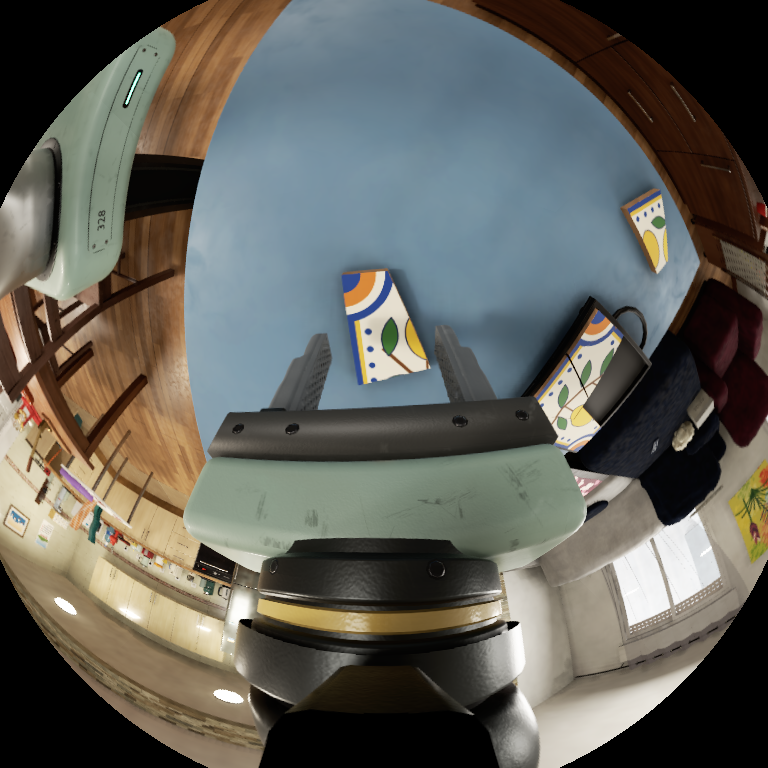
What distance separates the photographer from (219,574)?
2.333 m

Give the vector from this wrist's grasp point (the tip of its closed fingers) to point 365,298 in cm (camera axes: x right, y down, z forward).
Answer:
(-1.2, -3.3, 0.8)

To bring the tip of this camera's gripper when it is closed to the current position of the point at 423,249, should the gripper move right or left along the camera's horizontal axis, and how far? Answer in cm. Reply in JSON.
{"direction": "right", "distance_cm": 2.8}

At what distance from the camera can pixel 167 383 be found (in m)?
1.255

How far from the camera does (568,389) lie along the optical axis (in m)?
0.202

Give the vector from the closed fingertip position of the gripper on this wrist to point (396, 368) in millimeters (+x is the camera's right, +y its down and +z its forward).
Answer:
(11, 14, 44)

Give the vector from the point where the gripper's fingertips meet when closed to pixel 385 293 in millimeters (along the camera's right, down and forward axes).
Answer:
(2, -35, 6)

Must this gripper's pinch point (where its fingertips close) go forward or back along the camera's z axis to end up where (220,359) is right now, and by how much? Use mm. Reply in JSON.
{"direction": "forward", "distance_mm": 47}

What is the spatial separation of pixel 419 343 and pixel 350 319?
0.181 ft

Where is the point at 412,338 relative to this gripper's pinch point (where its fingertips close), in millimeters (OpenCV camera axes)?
(23, -7, 28)

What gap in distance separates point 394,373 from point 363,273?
85 millimetres

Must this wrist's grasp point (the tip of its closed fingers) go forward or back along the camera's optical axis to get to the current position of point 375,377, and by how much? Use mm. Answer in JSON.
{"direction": "forward", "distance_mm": 50}

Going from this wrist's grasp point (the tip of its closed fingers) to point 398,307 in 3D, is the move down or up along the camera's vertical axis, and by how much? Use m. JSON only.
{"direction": "up", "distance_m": 0.027}

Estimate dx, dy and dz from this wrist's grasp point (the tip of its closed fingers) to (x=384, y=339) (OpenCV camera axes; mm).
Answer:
(2, -7, 28)

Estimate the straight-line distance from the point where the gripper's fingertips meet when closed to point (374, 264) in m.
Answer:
0.056

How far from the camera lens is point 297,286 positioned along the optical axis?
17.2 centimetres

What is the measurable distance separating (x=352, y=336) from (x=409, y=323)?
0.143 feet

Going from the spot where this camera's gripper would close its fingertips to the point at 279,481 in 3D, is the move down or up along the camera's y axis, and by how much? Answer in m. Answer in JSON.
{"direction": "down", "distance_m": 0.052}

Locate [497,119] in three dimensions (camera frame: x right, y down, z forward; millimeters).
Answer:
(76, -178, 91)

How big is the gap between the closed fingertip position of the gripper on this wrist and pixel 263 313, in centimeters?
10.2
